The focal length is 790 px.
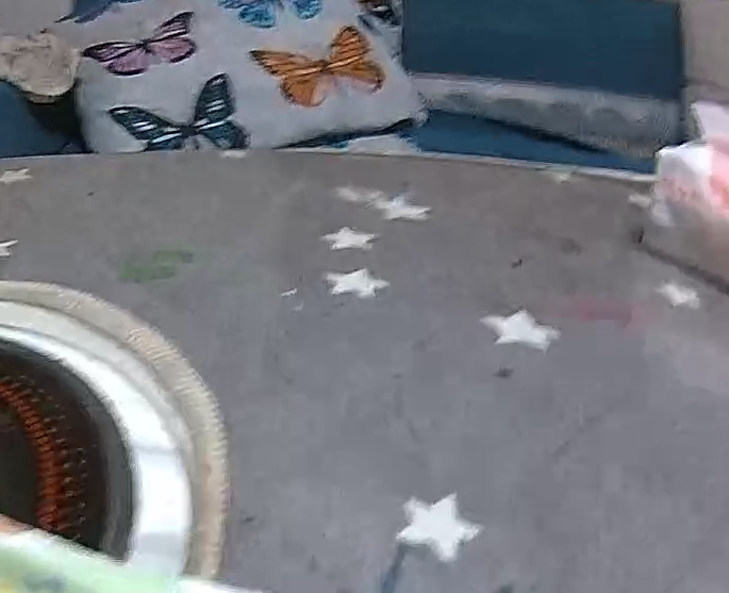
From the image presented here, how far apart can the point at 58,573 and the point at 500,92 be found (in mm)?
1697

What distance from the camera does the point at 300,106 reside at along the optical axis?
1.407m

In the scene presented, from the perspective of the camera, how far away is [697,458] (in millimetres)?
250

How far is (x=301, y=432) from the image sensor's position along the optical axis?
0.246m

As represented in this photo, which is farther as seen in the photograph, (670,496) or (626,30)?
(626,30)

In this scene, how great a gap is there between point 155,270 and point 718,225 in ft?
0.875

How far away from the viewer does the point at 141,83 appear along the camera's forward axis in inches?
53.97

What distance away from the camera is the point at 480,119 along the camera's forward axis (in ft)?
5.601

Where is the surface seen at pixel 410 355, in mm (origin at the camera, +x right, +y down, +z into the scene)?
(17, 21, 291)

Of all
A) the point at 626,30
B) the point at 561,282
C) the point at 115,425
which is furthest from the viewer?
the point at 626,30

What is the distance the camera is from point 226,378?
270 millimetres

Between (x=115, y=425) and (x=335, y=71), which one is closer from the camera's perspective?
(x=115, y=425)

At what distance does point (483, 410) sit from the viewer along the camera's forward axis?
26.3cm

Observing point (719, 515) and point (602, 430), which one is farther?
point (602, 430)

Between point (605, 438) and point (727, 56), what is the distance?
1.692 meters

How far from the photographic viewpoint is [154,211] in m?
0.402

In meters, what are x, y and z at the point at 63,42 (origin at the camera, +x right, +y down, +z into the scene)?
(-0.570, -0.532, 1.452)

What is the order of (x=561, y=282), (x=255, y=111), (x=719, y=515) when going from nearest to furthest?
(x=719, y=515), (x=561, y=282), (x=255, y=111)

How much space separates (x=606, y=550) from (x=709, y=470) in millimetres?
62

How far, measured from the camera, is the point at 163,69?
1.384m

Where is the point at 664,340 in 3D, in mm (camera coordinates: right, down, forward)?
(127, 13, 317)

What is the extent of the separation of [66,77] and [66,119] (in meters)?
0.097

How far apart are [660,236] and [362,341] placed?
0.190 meters
